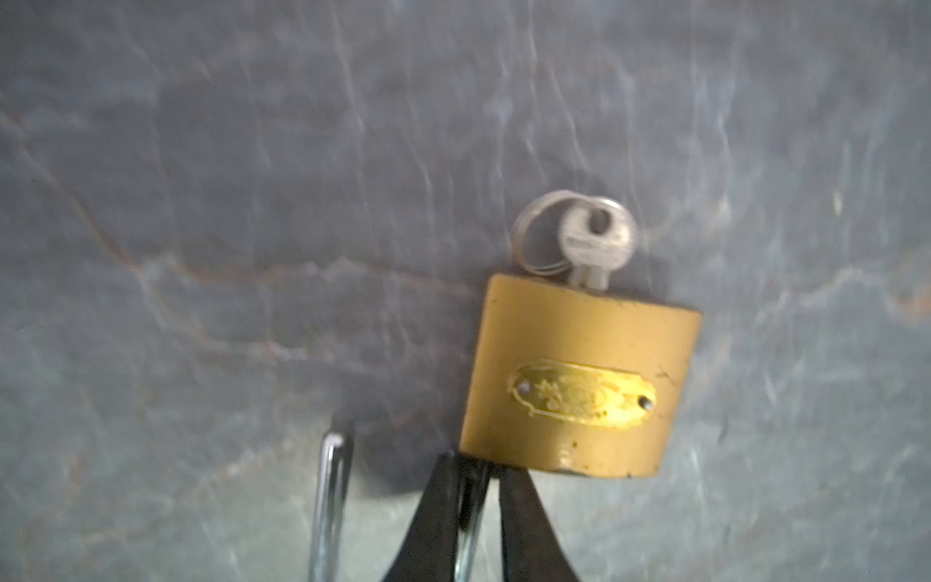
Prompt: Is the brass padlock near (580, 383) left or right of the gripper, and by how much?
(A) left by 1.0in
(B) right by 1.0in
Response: (B) right by 1.0in

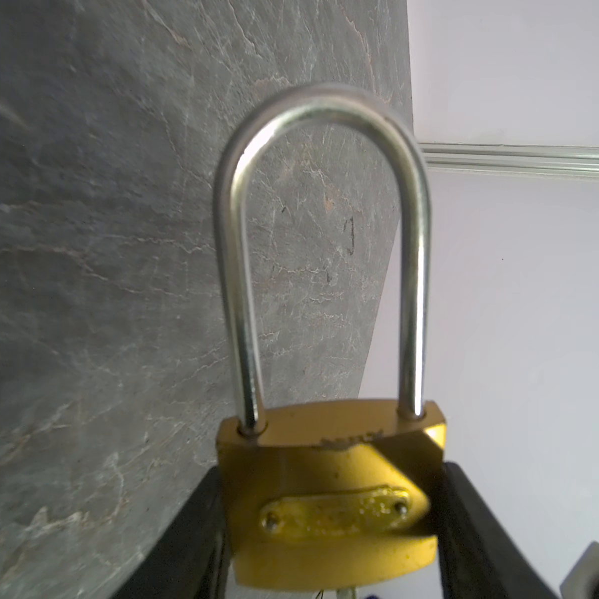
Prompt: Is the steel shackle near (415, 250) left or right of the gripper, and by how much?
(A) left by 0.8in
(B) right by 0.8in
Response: (B) right by 0.8in

